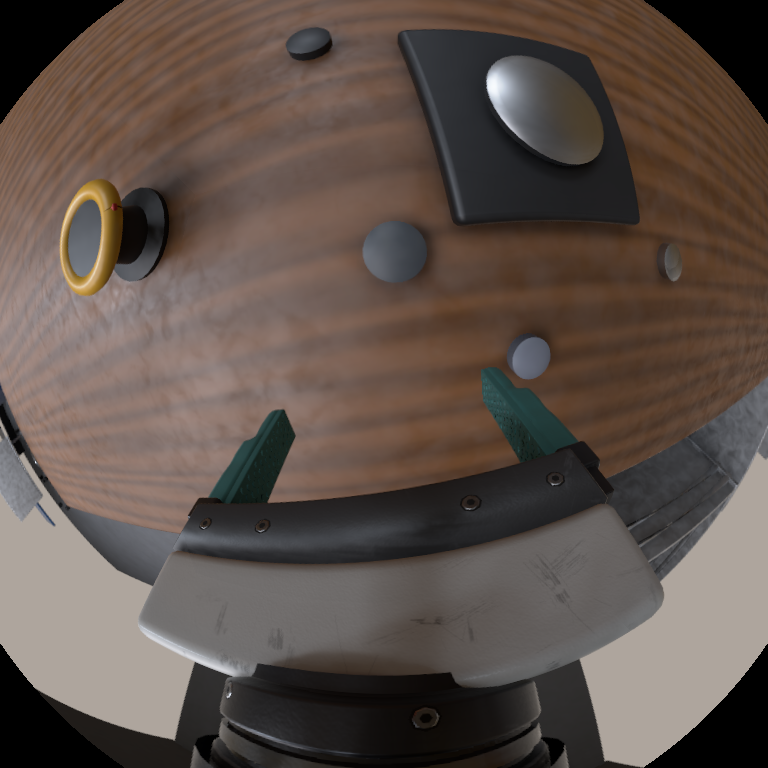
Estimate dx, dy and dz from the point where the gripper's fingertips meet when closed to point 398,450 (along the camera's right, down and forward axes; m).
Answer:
(0.017, 0.063, 0.156)

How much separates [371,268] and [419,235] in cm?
4.8

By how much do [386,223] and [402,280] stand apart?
4.9 centimetres

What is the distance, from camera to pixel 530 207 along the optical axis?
0.580 ft

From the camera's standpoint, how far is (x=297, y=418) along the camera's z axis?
0.291 metres

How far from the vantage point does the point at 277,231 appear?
0.210 m

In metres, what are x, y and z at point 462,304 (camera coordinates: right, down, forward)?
(0.071, -0.072, 0.239)

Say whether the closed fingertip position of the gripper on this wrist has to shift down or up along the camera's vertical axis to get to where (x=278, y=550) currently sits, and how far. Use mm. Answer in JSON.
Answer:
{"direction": "down", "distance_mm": 26}

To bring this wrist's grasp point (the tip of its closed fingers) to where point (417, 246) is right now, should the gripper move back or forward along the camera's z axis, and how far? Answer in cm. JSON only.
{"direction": "forward", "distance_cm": 5.1}

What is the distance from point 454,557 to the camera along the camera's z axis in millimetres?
43

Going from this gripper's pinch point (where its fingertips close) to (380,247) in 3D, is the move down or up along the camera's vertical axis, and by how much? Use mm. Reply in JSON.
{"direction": "up", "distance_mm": 119}

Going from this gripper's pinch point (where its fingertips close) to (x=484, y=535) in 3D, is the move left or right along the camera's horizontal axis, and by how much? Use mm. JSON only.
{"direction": "right", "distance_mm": 20}

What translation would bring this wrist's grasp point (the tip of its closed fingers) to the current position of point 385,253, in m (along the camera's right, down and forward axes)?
(0.002, -0.115, 0.052)

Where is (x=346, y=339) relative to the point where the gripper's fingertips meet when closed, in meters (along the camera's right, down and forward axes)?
(-0.034, -0.053, 0.102)

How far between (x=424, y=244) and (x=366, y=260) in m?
0.049

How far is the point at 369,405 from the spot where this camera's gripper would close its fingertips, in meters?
0.132

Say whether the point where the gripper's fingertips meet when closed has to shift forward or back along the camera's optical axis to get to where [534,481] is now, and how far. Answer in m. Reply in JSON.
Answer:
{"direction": "back", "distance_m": 0.098}

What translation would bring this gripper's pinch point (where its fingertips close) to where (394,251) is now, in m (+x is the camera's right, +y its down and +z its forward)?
(0.009, -0.117, 0.052)

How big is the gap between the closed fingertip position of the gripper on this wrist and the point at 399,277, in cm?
11.7

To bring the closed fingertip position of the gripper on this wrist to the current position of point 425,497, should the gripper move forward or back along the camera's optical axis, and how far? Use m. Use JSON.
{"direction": "back", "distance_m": 0.093}
